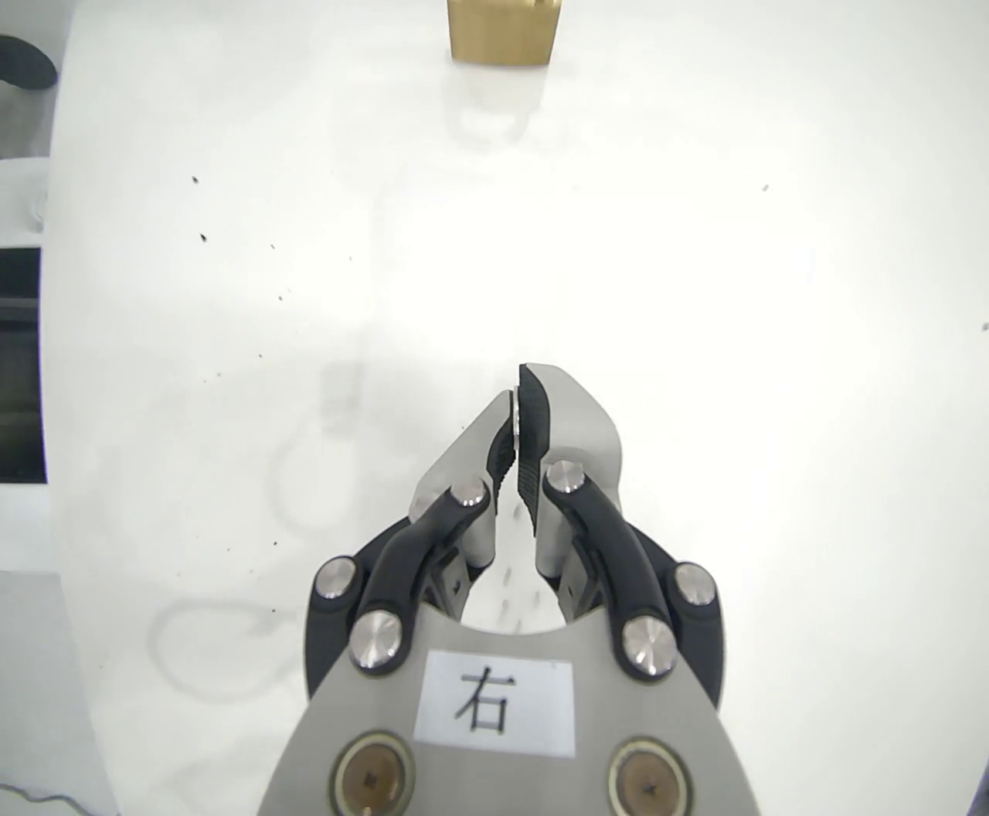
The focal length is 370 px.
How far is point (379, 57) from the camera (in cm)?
15.8
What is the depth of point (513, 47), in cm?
15.3
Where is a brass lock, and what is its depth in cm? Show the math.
Location: (503, 33)
Edge pixels: (450, 33), (555, 33)
Apparent size = 555 − 450 = 105 px
Real size ≈ 4.4 cm
Depth = focal length × real size / apparent size = 370 × 4.4 / 105 = 15.5 cm
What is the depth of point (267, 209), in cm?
15.5
